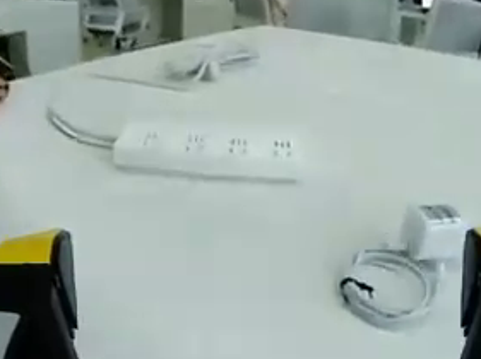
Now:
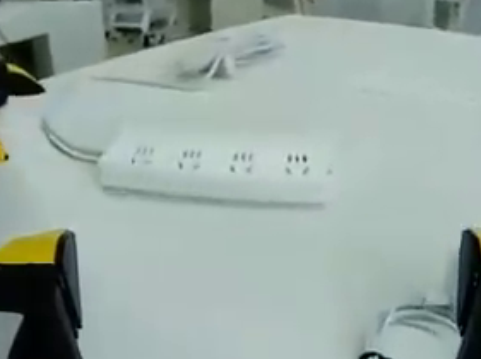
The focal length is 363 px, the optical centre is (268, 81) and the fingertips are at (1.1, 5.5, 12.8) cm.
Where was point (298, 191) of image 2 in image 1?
[281, 170]
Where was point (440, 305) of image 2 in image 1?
[399, 250]
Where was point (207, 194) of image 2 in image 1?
[209, 171]
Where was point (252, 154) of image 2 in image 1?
[246, 140]
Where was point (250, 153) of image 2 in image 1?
[245, 139]
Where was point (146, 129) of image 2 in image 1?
[152, 119]
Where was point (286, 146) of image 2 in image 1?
[274, 134]
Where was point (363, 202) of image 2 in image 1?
[335, 180]
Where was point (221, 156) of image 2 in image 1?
[221, 141]
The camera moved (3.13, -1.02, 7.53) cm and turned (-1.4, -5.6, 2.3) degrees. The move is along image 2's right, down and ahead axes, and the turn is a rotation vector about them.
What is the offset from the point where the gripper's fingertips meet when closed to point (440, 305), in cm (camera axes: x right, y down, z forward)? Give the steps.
In image 1: (399, 250)
Lens distortion: too large to triangulate
Estimated depth ~ 16.7 cm
Right of the camera ~ 10.3 cm
Down from the camera ~ 13.3 cm
From the fingertips = (right, down, depth) - fingertips = (10.3, 13.3, 16.7) - (1.1, 5.5, 12.8) = (9.2, 7.8, 3.9) cm
Is that point where the fingertips would close? no
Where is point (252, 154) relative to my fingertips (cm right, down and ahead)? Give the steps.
In image 1: (246, 140)
Lens distortion: small
Corrected for the turn = (246, 140) rotated by (1.4, 5.6, -2.3) degrees = (284, 131)
Shift in x = 284 - 252 = 32 px
Pixels from centre = 284 - 268 = 16 px
Depth = (focal length * move right - pixels from centre * move ahead) / shift = (363 * 3.13 - 16 * 7.53) / 32 = (1136.19 - 120.48) / 32 = 1015.71 / 32 = 31.7 cm
Right of the camera = (x - centre x) * depth / focal length = (252 - 268) * 31.7 / 363 = -1.4 cm
Down from the camera = (y - centre y) * depth / focal length = (154 - 81) * 31.7 / 363 = 6.4 cm
From the fingertips = (right, down, depth) - fingertips = (-1.4, 6.4, 31.7) - (1.1, 5.5, 12.8) = (-2.5, 0.9, 18.9) cm
Is that point where the fingertips would close? no
